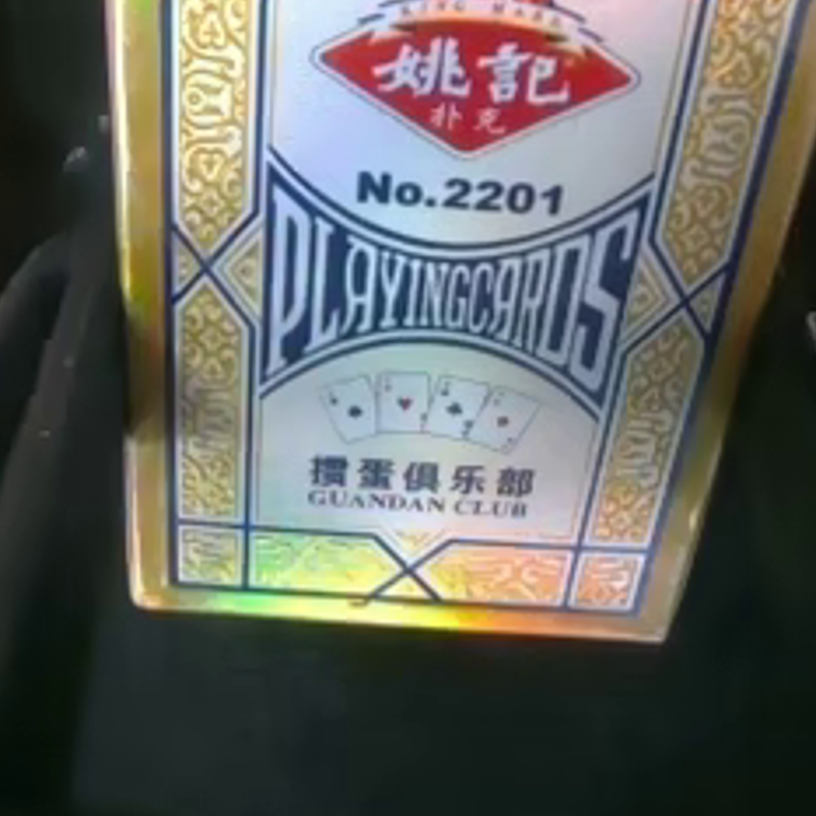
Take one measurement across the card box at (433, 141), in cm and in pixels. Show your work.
Physical span ≈ 6.0 cm
Endpoints: (118, 123), (803, 164)
Span in the image = √((803 − 118)² + (164 − 123)²) = 686 px
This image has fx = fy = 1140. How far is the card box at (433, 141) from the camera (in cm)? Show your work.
Distance from the camera = focal length × physical span / span in the image = 1140 × 6.0 / 686 = 10.0 cm
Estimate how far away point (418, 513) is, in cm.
12.0
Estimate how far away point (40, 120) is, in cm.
13.1
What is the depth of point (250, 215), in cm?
10.3
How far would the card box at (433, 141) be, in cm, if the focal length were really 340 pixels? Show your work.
Distance from the camera = focal length × physical span / span in the image = 340 × 6.0 / 686 = 3.0 cm
